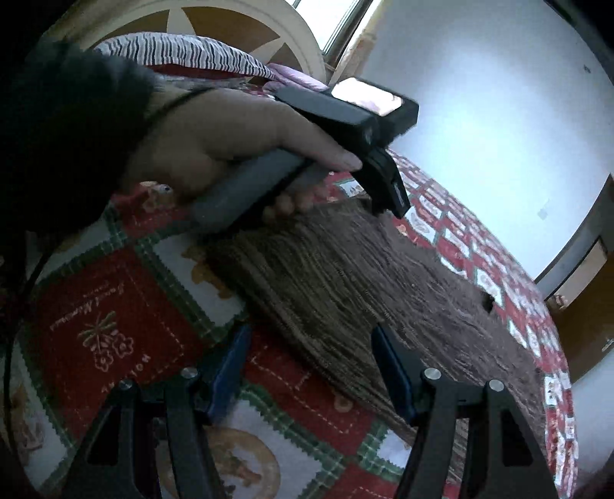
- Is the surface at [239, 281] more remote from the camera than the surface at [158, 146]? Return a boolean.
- True
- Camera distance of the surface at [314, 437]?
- Around 0.089 m.
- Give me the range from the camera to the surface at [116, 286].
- Around 0.094 m.
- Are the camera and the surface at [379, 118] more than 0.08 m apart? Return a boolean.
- True
